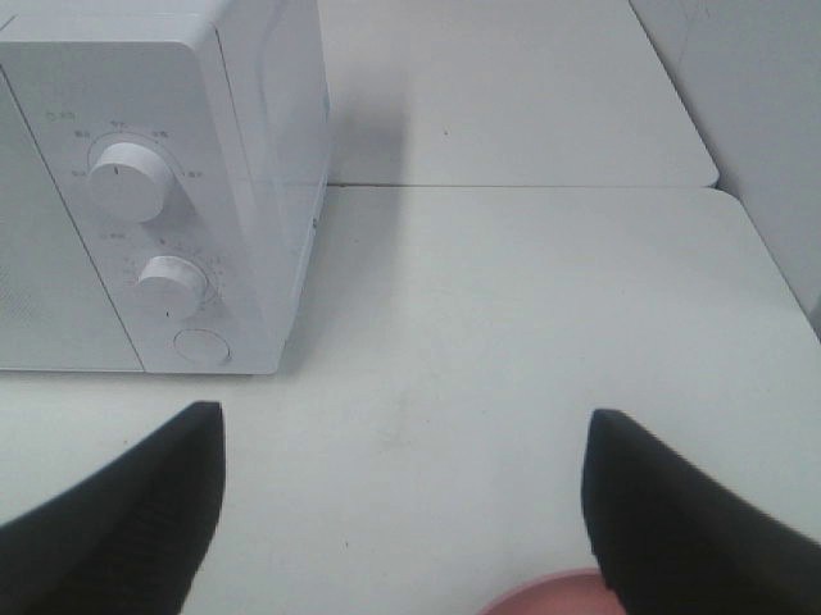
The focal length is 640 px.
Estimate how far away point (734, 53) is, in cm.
59.6
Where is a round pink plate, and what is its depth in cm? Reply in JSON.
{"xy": [577, 592], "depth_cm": 34.3}
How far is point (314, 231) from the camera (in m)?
0.551
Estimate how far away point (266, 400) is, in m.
0.439
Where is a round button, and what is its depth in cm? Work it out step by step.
Position in the image: (132, 182)
Endpoints: (115, 214), (148, 148)
Size in the image = sqrt((148 - 115)^2 + (214 - 148)^2) = 74 px
Physical size ≈ 3.8 cm
Distance = focal length * physical size / size in the image = 640 * 3.8 / 74 = 32.9 cm
